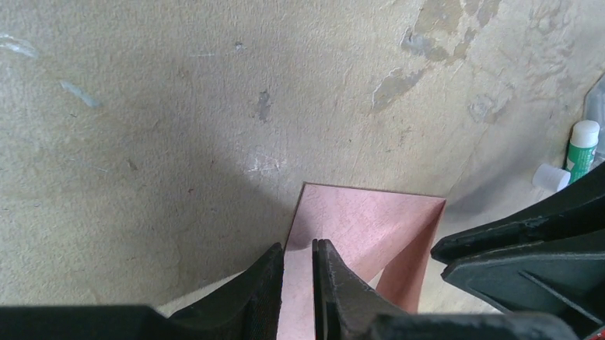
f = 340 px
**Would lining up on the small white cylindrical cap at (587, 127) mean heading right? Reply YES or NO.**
YES.

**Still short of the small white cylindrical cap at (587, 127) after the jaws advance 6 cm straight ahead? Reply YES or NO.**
YES.

